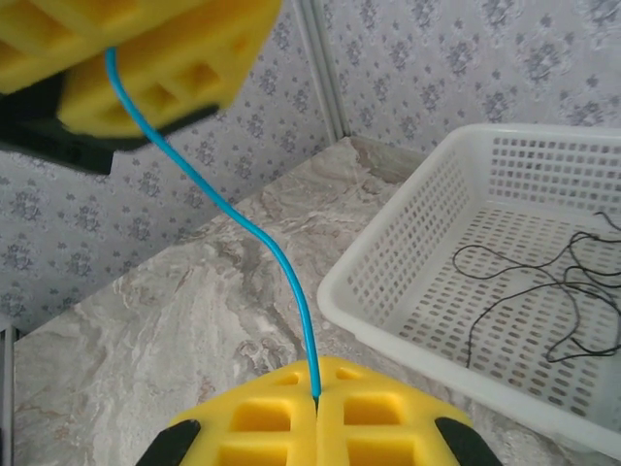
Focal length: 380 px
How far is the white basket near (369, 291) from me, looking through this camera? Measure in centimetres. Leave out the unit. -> 38.8
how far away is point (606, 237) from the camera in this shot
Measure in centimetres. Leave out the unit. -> 42.3
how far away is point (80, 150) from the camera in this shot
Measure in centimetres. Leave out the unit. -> 12.1
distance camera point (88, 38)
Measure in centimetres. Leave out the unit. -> 6.9
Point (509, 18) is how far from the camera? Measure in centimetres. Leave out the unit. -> 45.4
